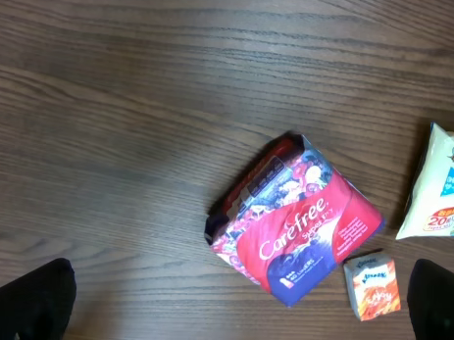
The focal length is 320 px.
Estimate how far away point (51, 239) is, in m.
0.322
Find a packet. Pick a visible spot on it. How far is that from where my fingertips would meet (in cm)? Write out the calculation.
Where the fingertips would meet: at (232, 277), depth ≈ 9.5 cm
Packet: at (289, 221), depth ≈ 27.7 cm
Forward = object depth − fingertip depth = 27.7 − 9.5 = 18.2 cm
Right of the fingertips ≈ 4.8 cm
Down from the fingertips ≈ 1.6 cm
Straight-line distance = √(forward² + right² + down²) = √(18.2² + 4.8² + 1.6²) = 18.9 cm
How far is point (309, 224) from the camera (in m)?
0.280
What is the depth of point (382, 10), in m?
0.284
